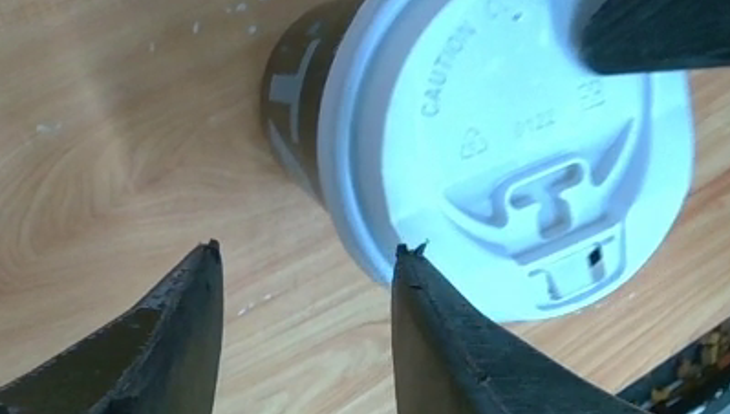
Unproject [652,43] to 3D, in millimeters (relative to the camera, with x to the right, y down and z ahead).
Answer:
(56, -32, 157)

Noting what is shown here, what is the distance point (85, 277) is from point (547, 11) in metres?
0.155

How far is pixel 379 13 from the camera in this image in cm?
15.8

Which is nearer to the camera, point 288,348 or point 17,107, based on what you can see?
point 17,107

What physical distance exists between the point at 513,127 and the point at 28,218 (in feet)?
0.470

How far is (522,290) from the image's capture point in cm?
17.4

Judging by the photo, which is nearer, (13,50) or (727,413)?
(13,50)

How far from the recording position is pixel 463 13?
0.156 metres

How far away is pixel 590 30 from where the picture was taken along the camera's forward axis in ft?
0.544

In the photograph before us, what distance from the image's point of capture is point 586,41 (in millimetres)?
166

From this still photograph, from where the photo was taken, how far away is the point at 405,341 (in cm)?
12.9

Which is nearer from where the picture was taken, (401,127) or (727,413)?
(401,127)

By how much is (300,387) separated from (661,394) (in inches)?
7.41

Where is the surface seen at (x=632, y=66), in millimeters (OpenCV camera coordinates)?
(54, -29, 164)

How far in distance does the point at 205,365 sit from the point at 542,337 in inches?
9.04

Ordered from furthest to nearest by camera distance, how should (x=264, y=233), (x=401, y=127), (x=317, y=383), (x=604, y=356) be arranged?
(x=604, y=356) > (x=317, y=383) > (x=264, y=233) > (x=401, y=127)

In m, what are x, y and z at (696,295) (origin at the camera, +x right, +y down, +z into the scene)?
(0.146, 0.039, 0.362)

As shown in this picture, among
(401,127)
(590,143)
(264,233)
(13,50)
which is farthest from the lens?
(264,233)

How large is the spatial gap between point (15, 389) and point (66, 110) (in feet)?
0.518

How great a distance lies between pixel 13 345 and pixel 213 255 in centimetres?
12.5

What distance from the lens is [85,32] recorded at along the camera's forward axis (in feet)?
0.729

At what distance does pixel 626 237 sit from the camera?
18.2 centimetres

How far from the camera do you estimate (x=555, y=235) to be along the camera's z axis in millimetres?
177
